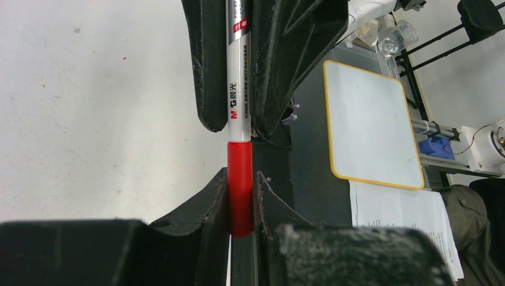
**how much distance between gripper fingers and the marker at pixel (x=240, y=226)
Answer in centimeters. Format: JSON**
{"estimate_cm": 4.2}

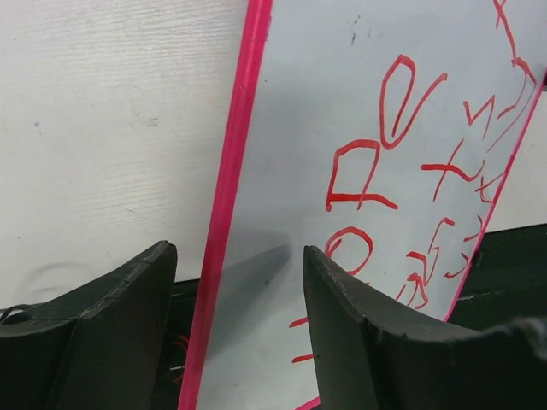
**how much distance between gripper fingers and the whiteboard at pixel (x=396, y=83)
Answer in centimeters. Format: JSON**
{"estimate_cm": 10.2}

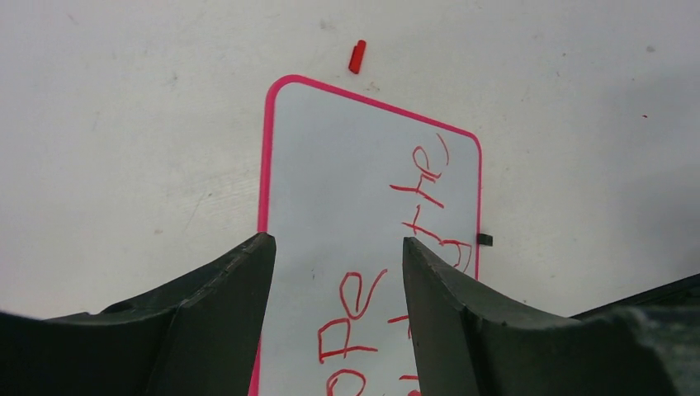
**how much distance between gripper fingers and the whiteboard at pixel (x=371, y=177)
Answer in centimeters. Format: JSON**
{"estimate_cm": 17.2}

